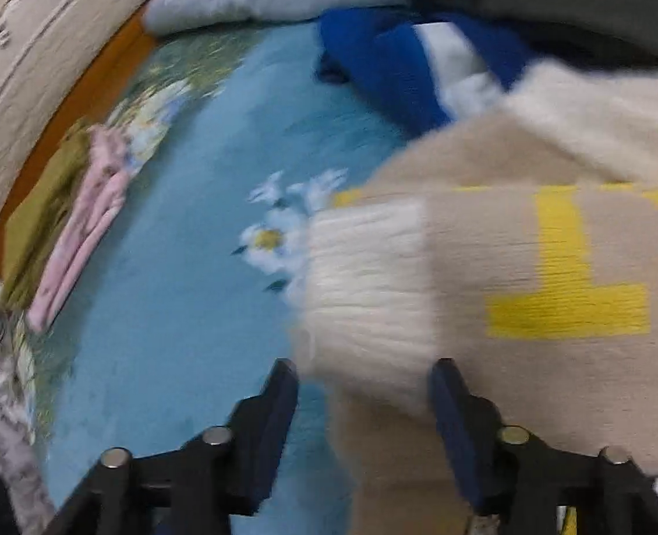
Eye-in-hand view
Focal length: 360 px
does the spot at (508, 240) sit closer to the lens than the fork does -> not in the image
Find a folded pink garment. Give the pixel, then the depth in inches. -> (82, 236), 17.0 inches
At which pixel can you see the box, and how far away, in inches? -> not visible
